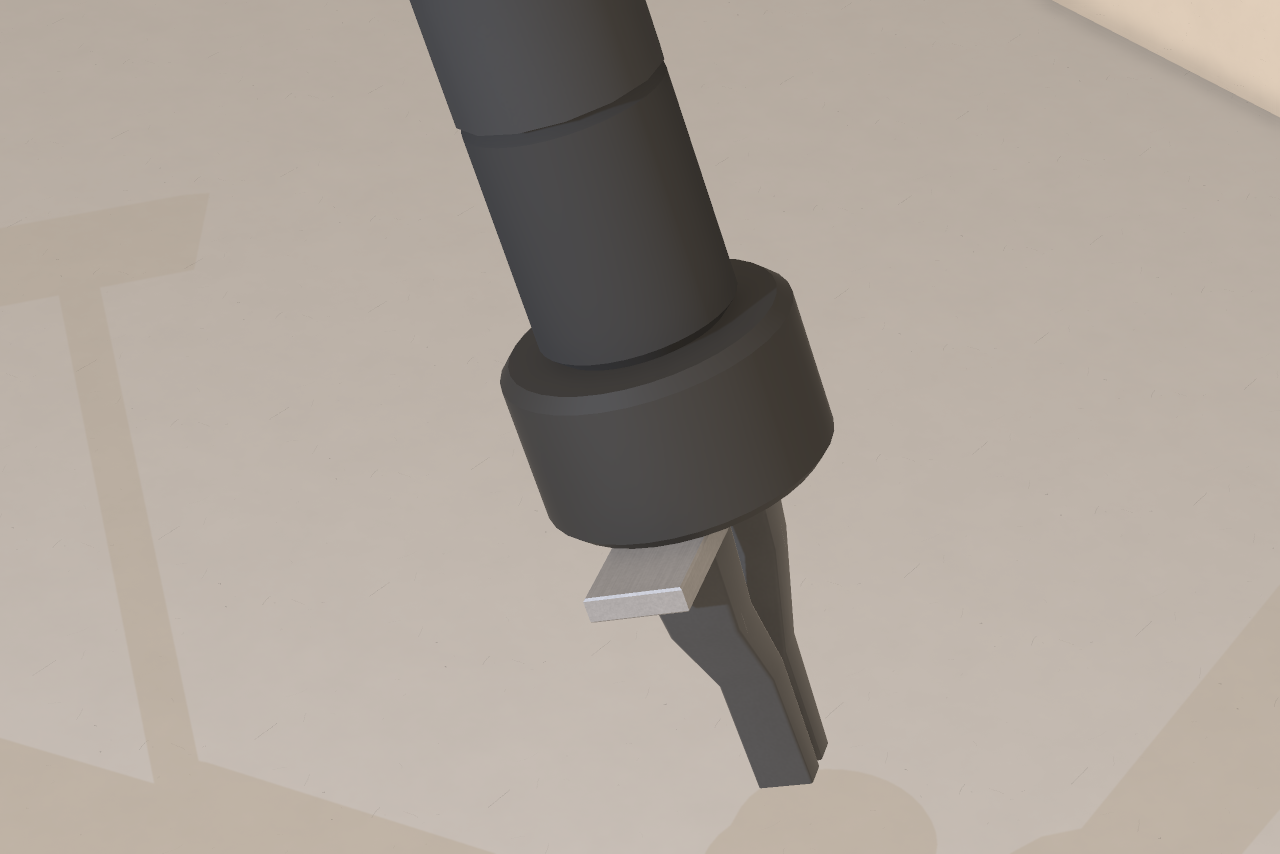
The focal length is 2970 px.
### What's the depth to the spot at (817, 476), in meters? Number only.
3.06

### Let me know the depth of the spot at (1260, 306). (Unit: meters) Number only.
3.36

### What's the distance between the spot at (355, 512) and the spot at (817, 476), in meters? Number only.
0.48

### Quick check: how far is the spot at (358, 347) from the spot at (299, 130), in meters? Number only.
0.51

### Find the depth of the spot at (299, 130). (Unit: meters) Number only.
3.67

### Which one is farther, camera-wise: the spot at (358, 347) or the spot at (530, 45)?
spot at (358, 347)

### From where this photo was taken, how far away is the spot at (1274, 122), in meters? Number only.
3.72

